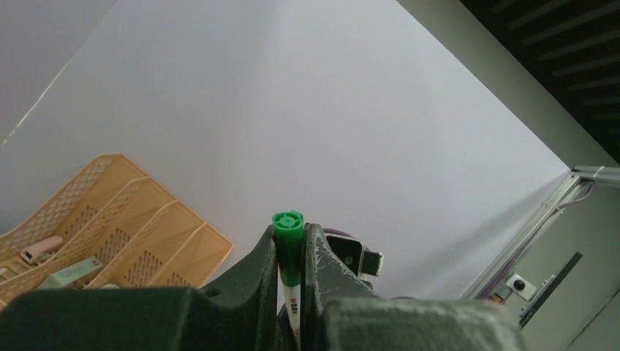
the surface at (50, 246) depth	65 cm.
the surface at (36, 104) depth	68 cm.
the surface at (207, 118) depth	69 cm.
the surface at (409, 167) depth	71 cm.
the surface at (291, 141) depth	70 cm.
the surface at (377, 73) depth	68 cm.
